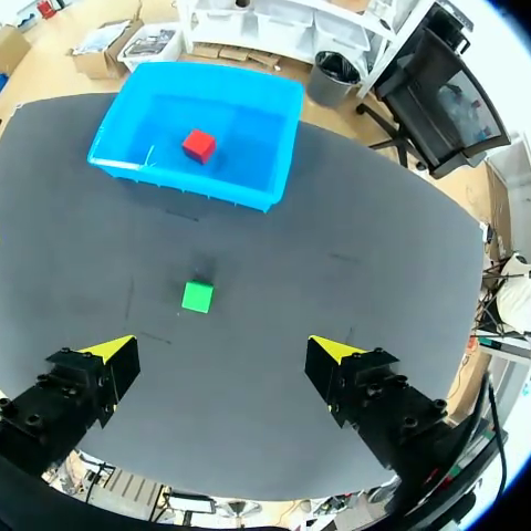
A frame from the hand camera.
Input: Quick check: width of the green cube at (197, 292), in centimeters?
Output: Just about 2.9 cm.
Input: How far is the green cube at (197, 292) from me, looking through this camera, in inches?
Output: It's 9.9 in away.
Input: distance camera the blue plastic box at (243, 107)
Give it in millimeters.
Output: Looks like 285 mm.
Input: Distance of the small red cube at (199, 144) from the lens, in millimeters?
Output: 253 mm, roughly.
